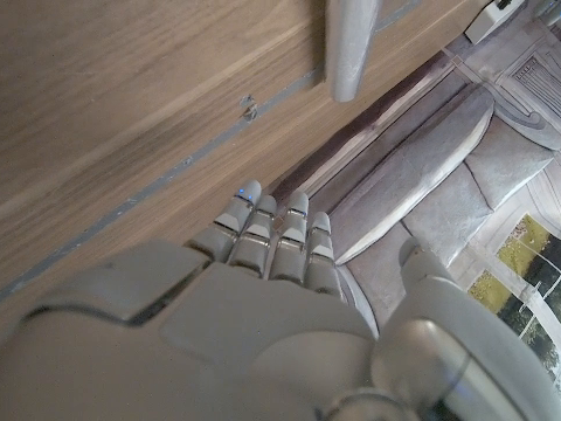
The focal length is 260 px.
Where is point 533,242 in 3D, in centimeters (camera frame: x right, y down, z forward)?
(58.8, 6.9, 51.6)

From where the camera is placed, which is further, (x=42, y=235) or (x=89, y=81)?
(x=42, y=235)

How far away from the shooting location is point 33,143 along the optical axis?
17.3 cm

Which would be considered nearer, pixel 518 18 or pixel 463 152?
pixel 463 152

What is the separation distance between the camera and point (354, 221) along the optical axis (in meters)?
0.53

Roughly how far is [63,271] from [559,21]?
1221mm

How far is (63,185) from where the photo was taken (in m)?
0.21

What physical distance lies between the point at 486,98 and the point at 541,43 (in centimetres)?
30.2

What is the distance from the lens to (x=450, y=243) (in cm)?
54.0

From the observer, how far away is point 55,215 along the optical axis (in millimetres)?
231

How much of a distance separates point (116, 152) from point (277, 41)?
0.15 metres

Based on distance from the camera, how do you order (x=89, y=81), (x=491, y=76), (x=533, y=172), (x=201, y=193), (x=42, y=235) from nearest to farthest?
1. (x=89, y=81)
2. (x=42, y=235)
3. (x=201, y=193)
4. (x=533, y=172)
5. (x=491, y=76)

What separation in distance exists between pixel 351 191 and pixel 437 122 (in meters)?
0.26

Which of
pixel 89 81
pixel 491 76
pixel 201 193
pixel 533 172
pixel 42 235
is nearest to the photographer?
pixel 89 81

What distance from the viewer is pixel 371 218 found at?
532mm

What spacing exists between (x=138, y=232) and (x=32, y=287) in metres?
0.10

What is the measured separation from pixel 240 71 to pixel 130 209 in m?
0.17

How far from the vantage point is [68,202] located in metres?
0.23

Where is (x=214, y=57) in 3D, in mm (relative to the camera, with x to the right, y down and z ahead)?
(-46, -102, 202)

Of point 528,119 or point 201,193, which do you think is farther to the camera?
point 528,119

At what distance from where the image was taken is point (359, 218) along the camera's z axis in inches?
20.95

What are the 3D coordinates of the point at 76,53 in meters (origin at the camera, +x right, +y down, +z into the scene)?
(-0.098, -0.071, 0.148)

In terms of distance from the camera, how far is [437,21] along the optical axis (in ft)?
1.48
